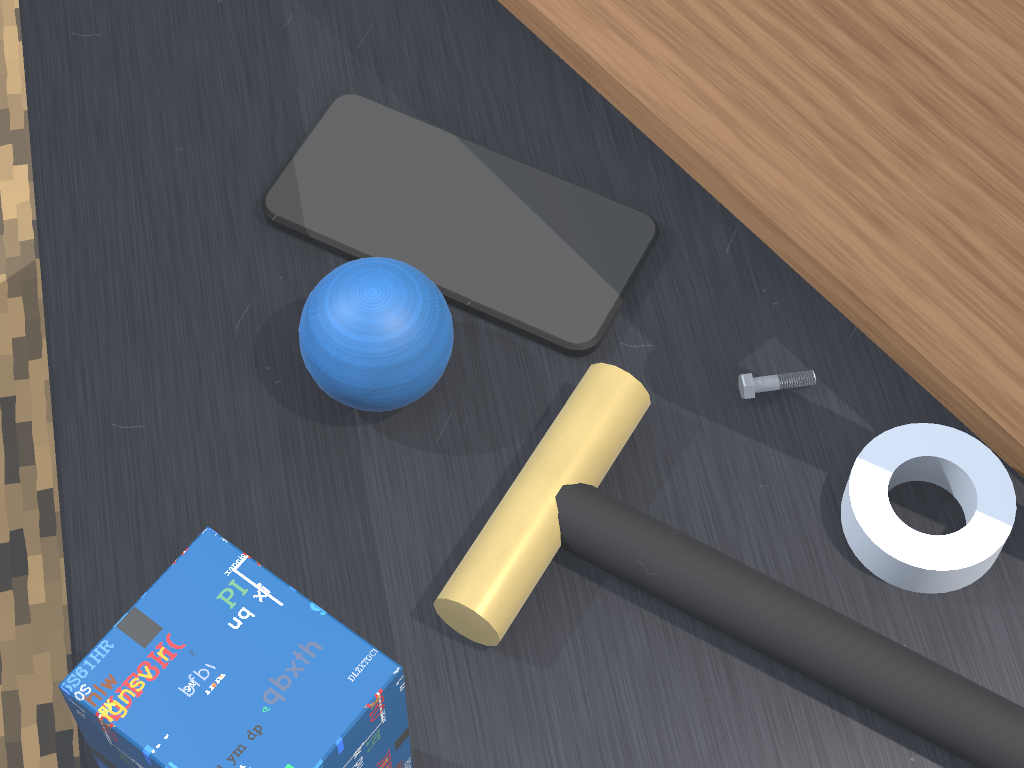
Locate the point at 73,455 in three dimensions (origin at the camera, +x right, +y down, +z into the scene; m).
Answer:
(-0.162, 0.026, 0.702)

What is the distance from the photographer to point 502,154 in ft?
2.517

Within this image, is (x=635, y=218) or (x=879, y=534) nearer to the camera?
(x=879, y=534)

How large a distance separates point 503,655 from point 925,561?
15.1 centimetres

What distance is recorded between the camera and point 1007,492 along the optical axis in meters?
0.678

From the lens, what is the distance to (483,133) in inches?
30.82

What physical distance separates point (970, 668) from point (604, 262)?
0.207 metres

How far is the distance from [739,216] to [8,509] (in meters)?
0.895

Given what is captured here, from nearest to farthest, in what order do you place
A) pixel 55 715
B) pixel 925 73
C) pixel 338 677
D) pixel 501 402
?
pixel 338 677
pixel 501 402
pixel 925 73
pixel 55 715

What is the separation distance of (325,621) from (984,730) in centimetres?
23.3

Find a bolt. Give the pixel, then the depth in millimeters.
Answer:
(773, 382), 714 millimeters

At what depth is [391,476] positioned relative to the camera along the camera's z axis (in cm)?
70.0

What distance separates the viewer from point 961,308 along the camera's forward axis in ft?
2.365

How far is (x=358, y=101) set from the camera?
2.559 feet

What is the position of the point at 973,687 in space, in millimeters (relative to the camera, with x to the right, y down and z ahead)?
(154, 101, 635)

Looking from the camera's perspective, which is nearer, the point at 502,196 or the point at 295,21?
the point at 502,196

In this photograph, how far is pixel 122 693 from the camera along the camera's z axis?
20.54 inches

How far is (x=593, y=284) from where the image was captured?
0.735 m
